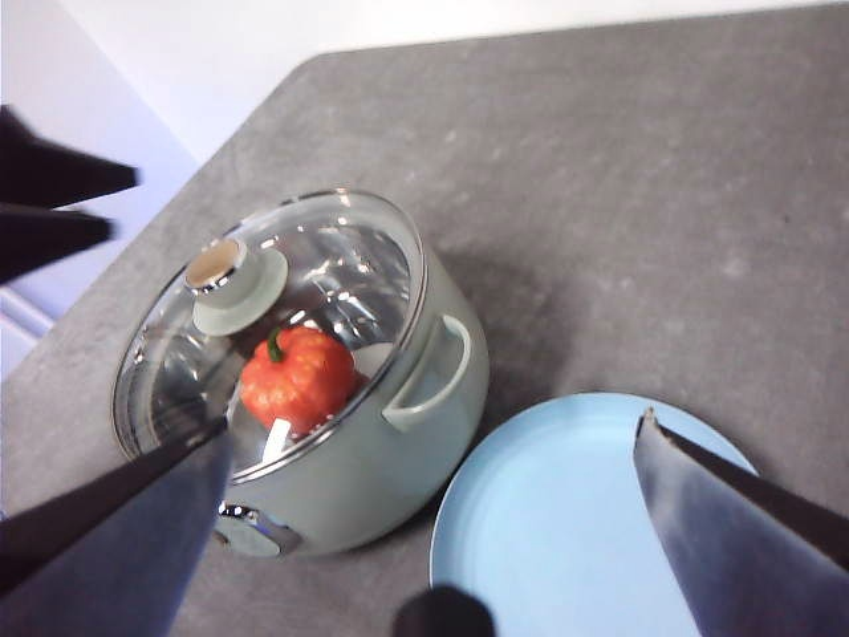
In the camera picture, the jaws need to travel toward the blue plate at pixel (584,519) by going down.
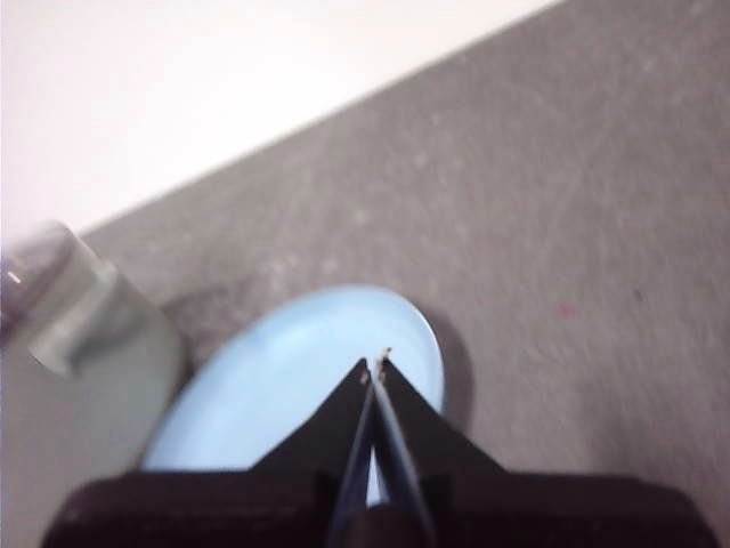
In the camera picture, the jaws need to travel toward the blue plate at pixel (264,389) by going down.
